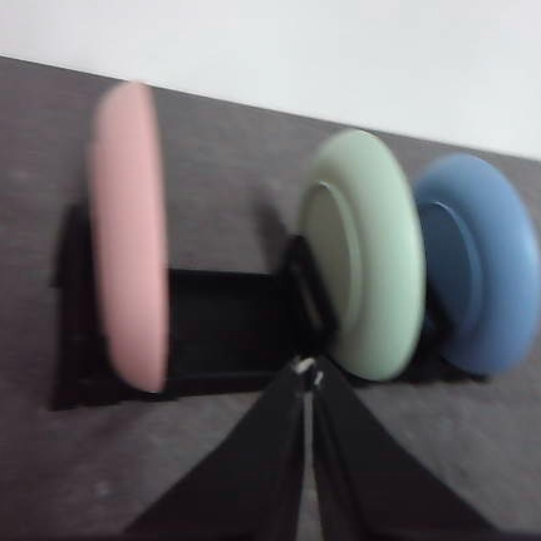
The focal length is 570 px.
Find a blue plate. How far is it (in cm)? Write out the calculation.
Position in the image: (481, 242)
Edges: (465, 155), (501, 371)
Size in the image = √((501 − 465)² + (371 − 155)²) = 219 px
Physical size ≈ 18.0 cm
Depth = focal length × physical size / size in the image = 570 × 18.0 / 219 = 46.8 cm
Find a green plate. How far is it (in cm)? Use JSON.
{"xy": [358, 220], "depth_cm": 38.4}
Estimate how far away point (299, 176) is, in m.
0.712
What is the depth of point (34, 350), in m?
0.405
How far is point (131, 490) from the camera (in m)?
0.366
